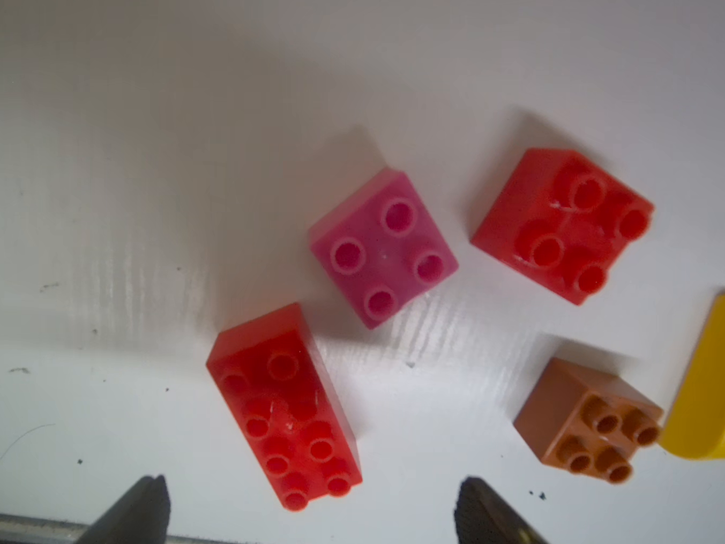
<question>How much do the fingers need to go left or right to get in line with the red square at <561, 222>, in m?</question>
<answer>For the red square at <561, 222>: 0.068 metres to the right.</answer>
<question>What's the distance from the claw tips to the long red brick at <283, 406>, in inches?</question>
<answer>About 1.1 inches straight-line.</answer>
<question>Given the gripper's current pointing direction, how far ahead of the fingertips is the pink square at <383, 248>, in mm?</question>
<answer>About 32 millimetres, forward only.</answer>
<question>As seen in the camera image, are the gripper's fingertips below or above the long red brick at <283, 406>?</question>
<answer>The gripper's fingertips appear below the long red brick at <283, 406> in the camera image.</answer>
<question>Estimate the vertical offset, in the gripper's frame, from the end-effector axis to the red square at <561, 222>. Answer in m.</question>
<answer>The TCP, moving up or down in gripper coordinates to center on the red square at <561, 222>, needs to go 0.060 metres up.</answer>
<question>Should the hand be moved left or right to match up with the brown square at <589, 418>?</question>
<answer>The brown square at <589, 418>? right.</answer>
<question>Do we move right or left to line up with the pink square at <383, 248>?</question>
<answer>Right, I think.</answer>
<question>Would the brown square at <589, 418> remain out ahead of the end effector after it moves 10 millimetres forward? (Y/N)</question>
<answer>Y</answer>
